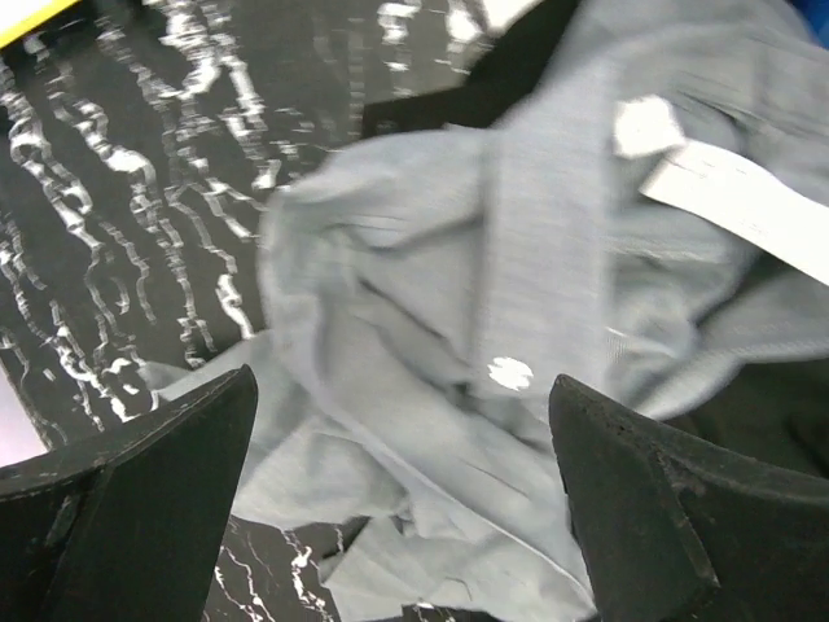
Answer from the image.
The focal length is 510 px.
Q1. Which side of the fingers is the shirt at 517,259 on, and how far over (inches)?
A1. 1.7 inches right

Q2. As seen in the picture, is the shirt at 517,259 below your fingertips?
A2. no

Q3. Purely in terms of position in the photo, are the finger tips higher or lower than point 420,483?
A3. higher

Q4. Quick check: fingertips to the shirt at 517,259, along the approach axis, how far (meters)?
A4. 0.059 meters

